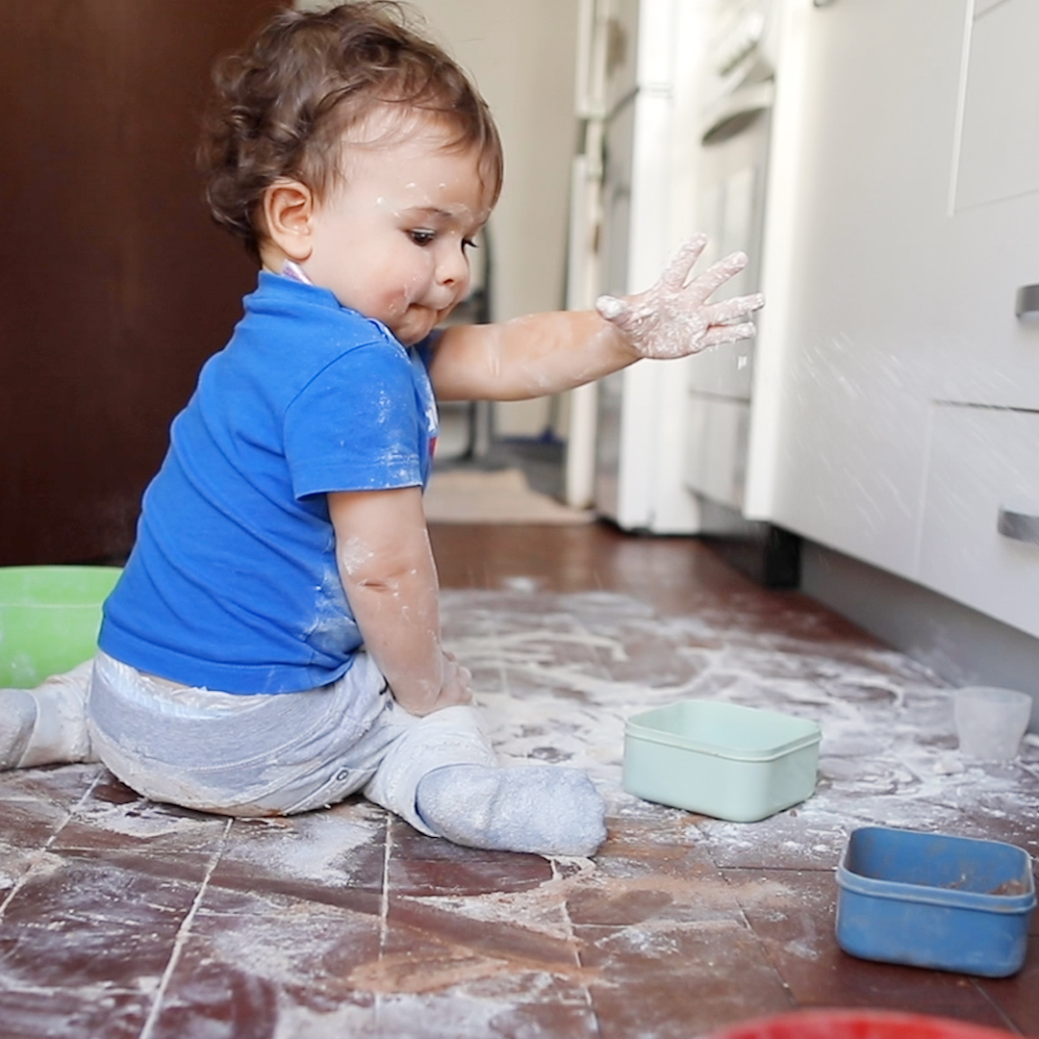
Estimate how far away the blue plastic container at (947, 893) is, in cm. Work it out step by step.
Edge pixels: (836, 901), (1035, 901)
Real size ~ 11.1 cm
Apparent size = 1035 - 836 = 199 px
Focal length ~ 1230 px
Depth = focal length * real size / apparent size = 1230 * 11.1 / 199 = 68.6 cm
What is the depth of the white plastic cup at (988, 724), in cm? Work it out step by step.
Edge pixels: (953, 717), (1030, 717)
Real size ~ 6.8 cm
Apparent size = 1030 - 953 = 77 px
Depth = focal length * real size / apparent size = 1230 * 6.8 / 77 = 108.6 cm
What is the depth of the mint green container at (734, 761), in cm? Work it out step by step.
Edge pixels: (624, 742), (816, 778)
Real size ~ 15.0 cm
Apparent size = sqrt((816 - 624)**2 + (778 - 742)**2) = 195 px
Depth = focal length * real size / apparent size = 1230 * 15.0 / 195 = 94.6 cm
